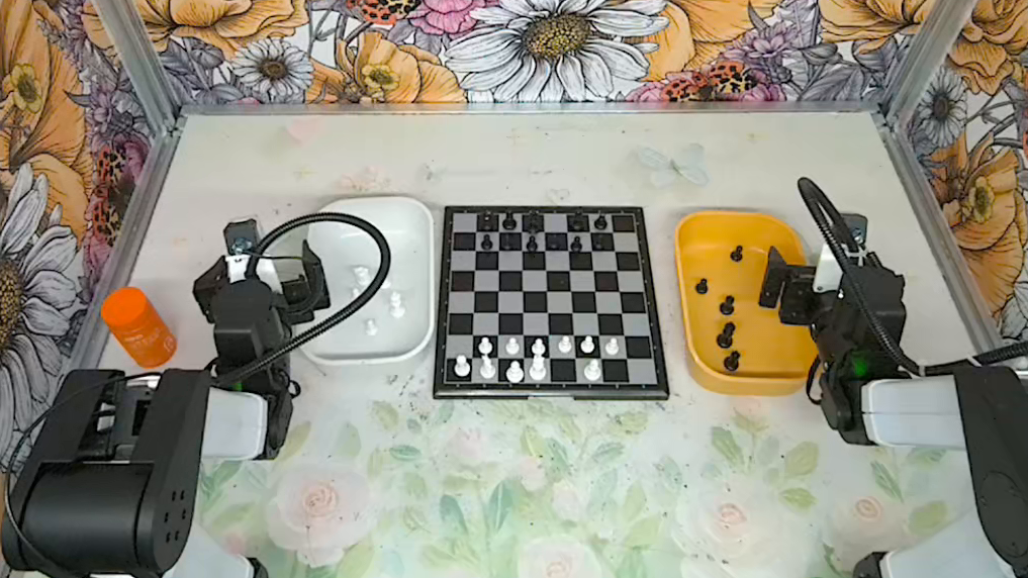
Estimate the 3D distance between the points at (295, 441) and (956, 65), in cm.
106.3
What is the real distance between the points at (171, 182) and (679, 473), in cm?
83.0
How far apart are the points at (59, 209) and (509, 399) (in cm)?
62.7
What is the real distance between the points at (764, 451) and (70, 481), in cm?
71.9
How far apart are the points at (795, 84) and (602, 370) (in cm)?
62.8
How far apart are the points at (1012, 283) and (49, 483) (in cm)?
109.8
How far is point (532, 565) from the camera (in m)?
0.813
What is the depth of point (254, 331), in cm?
72.1
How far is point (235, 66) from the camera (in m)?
1.232
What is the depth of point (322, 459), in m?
0.880
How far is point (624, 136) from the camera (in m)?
1.221
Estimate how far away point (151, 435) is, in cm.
48.7
